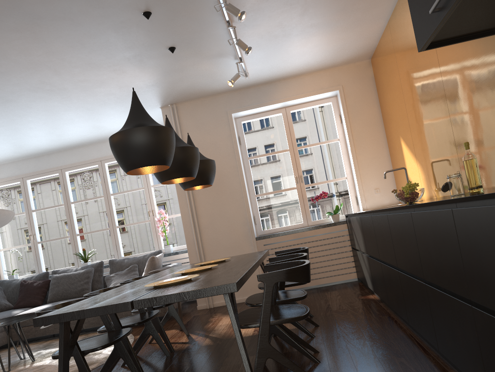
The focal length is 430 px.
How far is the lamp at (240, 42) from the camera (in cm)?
390.0
